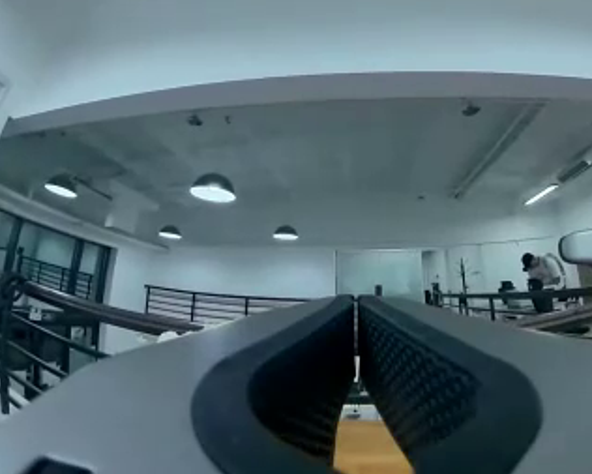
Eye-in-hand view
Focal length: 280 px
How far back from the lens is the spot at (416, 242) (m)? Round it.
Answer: About 6.98 m.
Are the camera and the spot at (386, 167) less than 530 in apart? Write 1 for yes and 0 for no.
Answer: 1
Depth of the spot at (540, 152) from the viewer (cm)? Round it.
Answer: About 417 cm.
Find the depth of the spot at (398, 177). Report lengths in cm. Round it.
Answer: About 579 cm.
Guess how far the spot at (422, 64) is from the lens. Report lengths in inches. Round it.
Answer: About 45 in.
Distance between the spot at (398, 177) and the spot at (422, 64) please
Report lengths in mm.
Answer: About 4941 mm.
